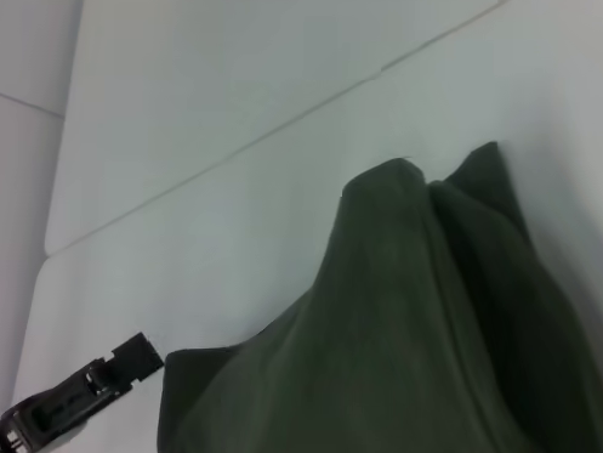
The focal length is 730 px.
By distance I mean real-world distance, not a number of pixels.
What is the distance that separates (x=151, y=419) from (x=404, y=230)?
1.100 ft

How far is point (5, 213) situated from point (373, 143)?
2.031 feet

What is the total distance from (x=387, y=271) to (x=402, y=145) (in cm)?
12.2

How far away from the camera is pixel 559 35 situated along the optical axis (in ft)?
1.145

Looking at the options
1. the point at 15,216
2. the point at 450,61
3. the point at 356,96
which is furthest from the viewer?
the point at 15,216

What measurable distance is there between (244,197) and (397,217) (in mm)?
239

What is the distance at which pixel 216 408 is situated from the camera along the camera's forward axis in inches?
16.17

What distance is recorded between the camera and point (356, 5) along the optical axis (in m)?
0.491

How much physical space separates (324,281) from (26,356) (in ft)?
2.016

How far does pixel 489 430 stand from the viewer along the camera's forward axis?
271 mm

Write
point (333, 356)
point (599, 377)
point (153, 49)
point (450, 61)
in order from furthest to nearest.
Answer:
point (153, 49) > point (450, 61) > point (333, 356) > point (599, 377)

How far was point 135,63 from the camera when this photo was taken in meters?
0.801

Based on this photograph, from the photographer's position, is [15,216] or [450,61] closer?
[450,61]

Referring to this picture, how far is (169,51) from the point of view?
73.3 cm

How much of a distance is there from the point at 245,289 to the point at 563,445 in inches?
10.81

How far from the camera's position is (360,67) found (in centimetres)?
46.9

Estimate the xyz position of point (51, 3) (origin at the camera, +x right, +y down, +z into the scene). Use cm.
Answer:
(-33.8, -30.3, 100.7)

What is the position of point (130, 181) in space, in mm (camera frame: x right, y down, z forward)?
(-169, -44, 730)

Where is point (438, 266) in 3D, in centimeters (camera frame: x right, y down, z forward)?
(5.7, 1.7, 30.4)

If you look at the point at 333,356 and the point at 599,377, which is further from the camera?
the point at 333,356

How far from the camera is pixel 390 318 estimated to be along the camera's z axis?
0.310 meters

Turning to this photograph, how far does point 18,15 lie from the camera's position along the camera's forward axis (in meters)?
0.975
